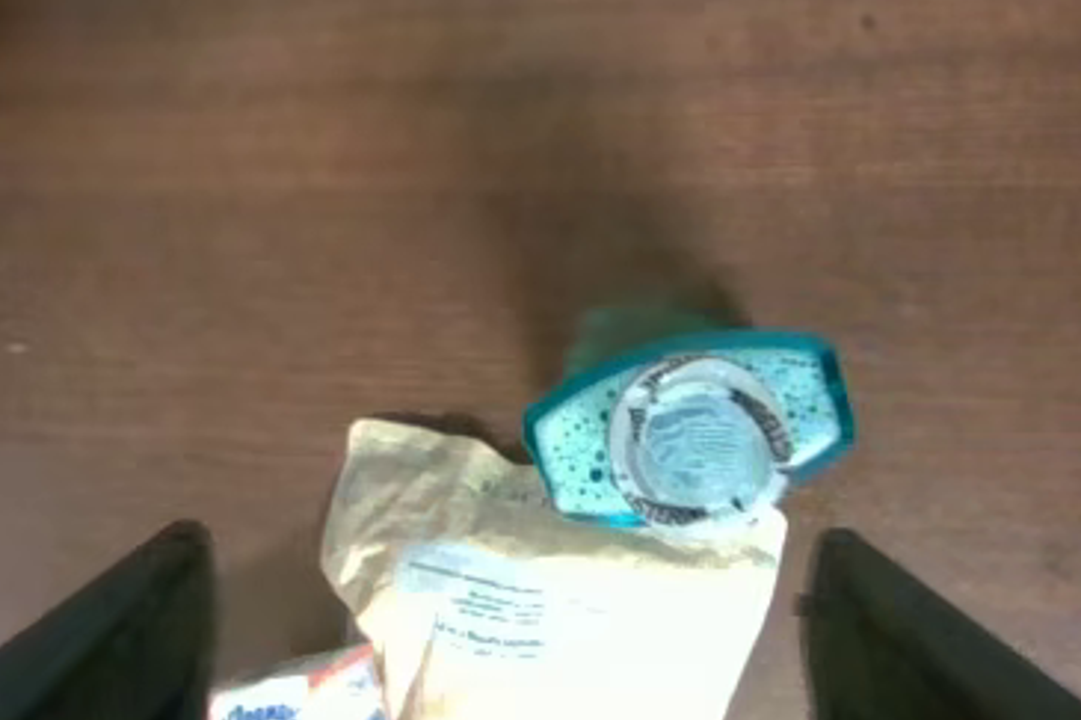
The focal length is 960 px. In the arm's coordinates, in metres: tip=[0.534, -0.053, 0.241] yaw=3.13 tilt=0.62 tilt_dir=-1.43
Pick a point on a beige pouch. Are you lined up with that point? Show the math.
Beige pouch: at (564, 629)
Going straight down, the gripper lands at: (566, 480)
Error right in the picture ≈ -0.006 m
Error up in the picture ≈ -0.052 m
Picture right, in the arm's axes = (cos(yaw), sin(yaw)) = (cos(3.13), sin(3.13)) = (-1.000, 0.012)
Picture up, in the arm's axes = (-sin(yaw), cos(yaw)) = (-0.012, -1.000)
Move = error right × picture right + error up × picture up = -0.006 × (-1.000, 0.012) + (-0.052) × (-0.012, -1.000) = (0.007, 0.052) m
New position = tip + move = (0.534, -0.053) + (0.007, 0.052) = (0.541, -0.001) m
Distance to move = √(0.007² + 0.052²) = 0.052 m
Lined up (within 0.02 m)? 0.052 ≥ 0.02, so no
